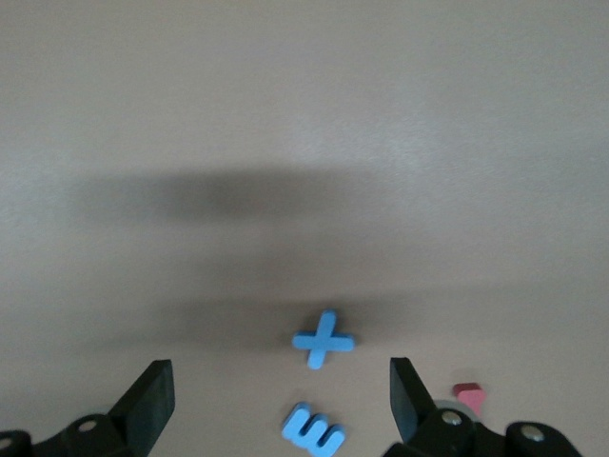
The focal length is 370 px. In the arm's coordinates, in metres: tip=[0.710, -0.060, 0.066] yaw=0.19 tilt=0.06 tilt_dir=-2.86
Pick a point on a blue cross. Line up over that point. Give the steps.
Blue cross: pixel (324, 340)
Spot straight below the gripper: (294, 314)
Offset right in the image ≈ 0.019 m
Offset up in the image ≈ -0.015 m
Image right, in the arm's axes = (cos(yaw), sin(yaw)) = (cos(0.19), sin(0.19)) = (0.982, 0.189)
Image up, in the arm's axes = (-sin(yaw), cos(yaw)) = (-0.189, 0.982)
Move = offset right * image right + offset up * image up = 0.019 * (0.982, 0.189) + (-0.015) * (-0.189, 0.982) = (0.021, -0.011) m
Goal = tip + move = (0.710, -0.060) + (0.021, -0.011) = (0.731, -0.071) m
Length of the move = sqrt(0.021^2 + (-0.011)^2) = 0.024 m
Lined up before moving (within 0.02 m)? 0.024 >= 0.02, so no
